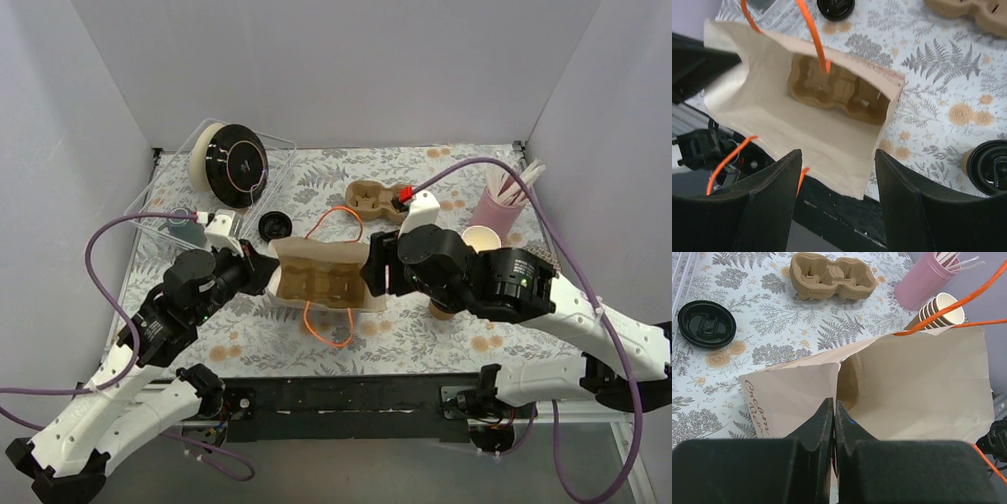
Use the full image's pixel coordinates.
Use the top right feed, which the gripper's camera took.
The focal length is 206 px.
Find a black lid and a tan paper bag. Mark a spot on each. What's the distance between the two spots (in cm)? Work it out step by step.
Black lid: at (988, 167), depth ≈ 30.4 cm
Tan paper bag: at (776, 120), depth ≈ 30.2 cm
Offset in the image plane ≈ 32.3 cm
Depth offset = 30.4 − 30.2 = 0.2 cm
Straight-line distance = √(offset in the image plane² + depth offset²) = √(32.3² + 0.2²) = 32.3 cm
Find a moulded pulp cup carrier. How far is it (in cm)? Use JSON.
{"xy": [829, 92], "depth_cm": 40.8}
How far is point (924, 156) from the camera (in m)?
0.427
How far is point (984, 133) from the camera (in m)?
0.402
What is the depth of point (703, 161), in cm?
42.0
